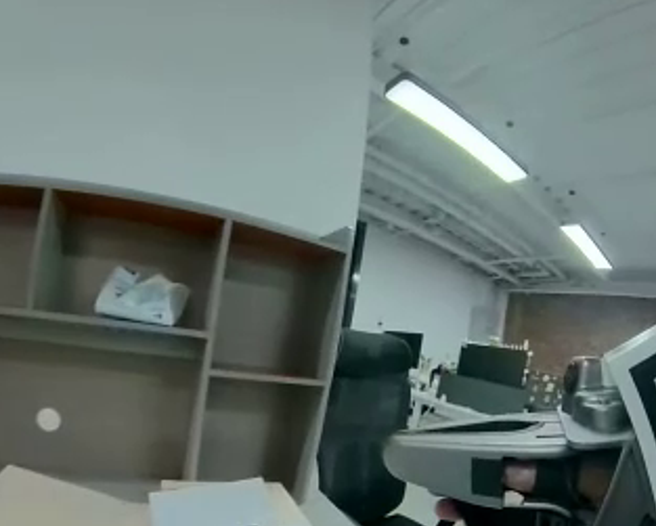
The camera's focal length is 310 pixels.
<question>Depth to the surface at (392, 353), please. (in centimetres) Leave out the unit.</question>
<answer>116.0</answer>
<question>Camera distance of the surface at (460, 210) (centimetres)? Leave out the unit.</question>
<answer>368.6</answer>
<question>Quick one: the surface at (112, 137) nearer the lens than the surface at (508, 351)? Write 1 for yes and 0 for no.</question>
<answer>1</answer>
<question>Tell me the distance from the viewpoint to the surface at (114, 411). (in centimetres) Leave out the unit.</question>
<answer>49.8</answer>
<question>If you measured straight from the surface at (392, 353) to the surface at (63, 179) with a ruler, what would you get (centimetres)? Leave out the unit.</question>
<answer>112.2</answer>
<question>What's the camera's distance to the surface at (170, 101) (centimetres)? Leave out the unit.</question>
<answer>67.2</answer>
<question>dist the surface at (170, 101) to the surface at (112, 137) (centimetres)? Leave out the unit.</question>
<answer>15.5</answer>
